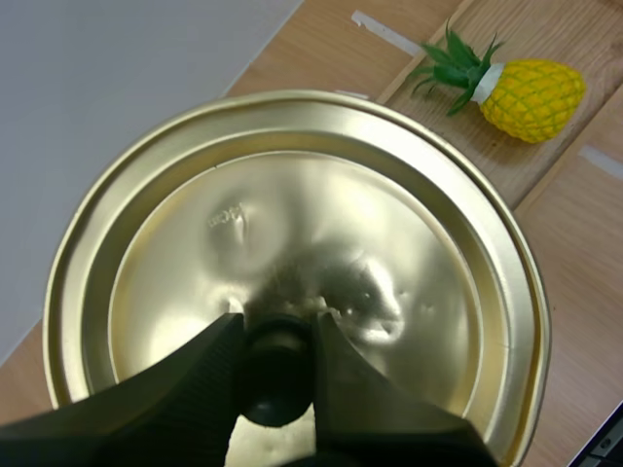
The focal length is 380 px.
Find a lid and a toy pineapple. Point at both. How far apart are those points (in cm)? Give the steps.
Lid: pixel (293, 201), depth ≈ 13.5 cm
Toy pineapple: pixel (529, 97), depth ≈ 27.4 cm
Difference across the image ≈ 18.5 cm
Depth difference = 27.4 - 13.5 = 13.9 cm
Distance = sqrt(difference across the image^2 + depth difference^2) = sqrt(18.5^2 + 13.9^2) = 23.1 cm
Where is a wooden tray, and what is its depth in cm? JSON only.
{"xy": [578, 33], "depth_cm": 32.7}
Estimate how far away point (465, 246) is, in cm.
12.8
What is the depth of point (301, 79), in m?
0.387
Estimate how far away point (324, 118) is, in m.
0.124
